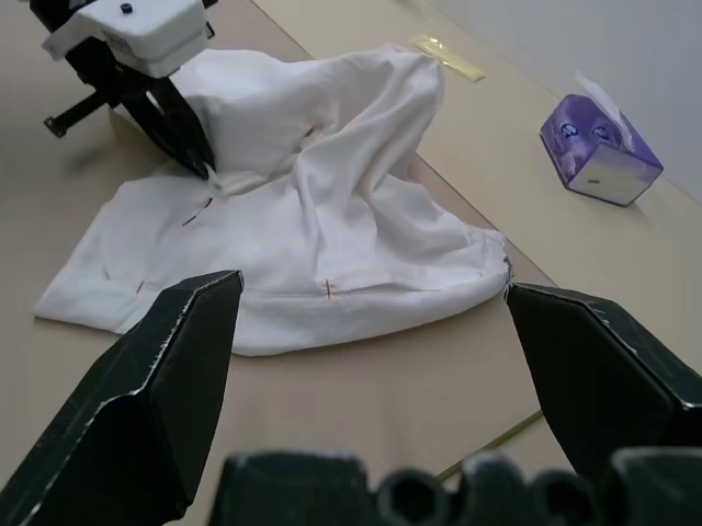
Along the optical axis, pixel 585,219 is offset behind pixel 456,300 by 163 millimeters.
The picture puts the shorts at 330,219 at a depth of 275 millimeters.
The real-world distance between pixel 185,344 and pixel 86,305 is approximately 196 millimeters.
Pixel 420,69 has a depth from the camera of 294 millimeters.
